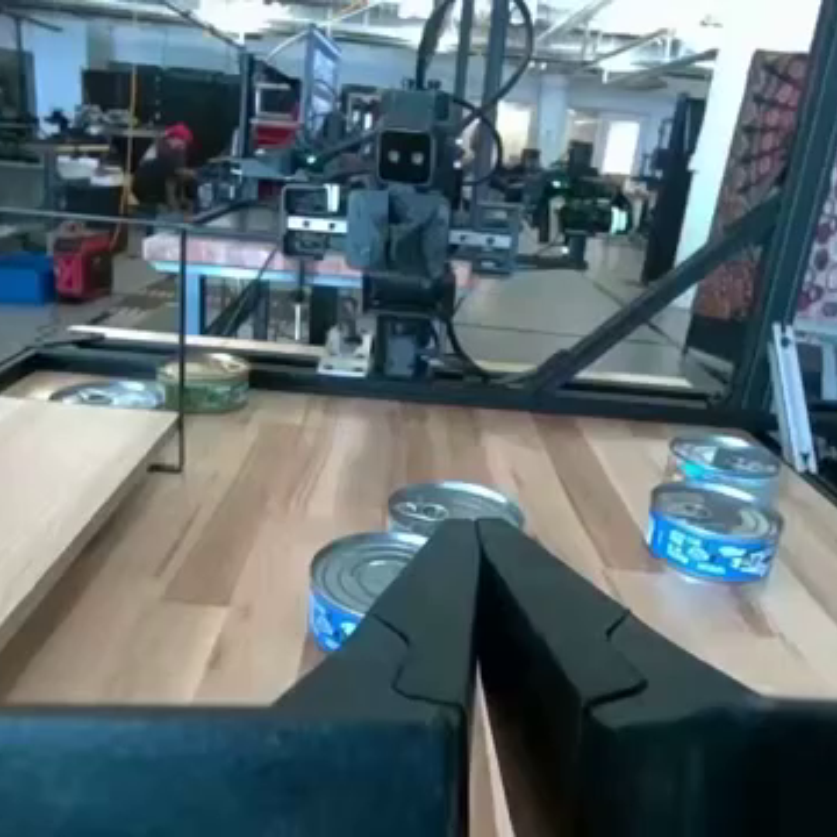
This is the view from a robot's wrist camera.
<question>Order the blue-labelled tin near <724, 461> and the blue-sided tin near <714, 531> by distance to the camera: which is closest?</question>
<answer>The blue-sided tin</answer>
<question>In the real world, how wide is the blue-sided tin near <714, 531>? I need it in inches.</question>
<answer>3.1 in</answer>
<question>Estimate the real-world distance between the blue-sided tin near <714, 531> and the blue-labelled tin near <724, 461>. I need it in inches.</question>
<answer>5.4 in</answer>
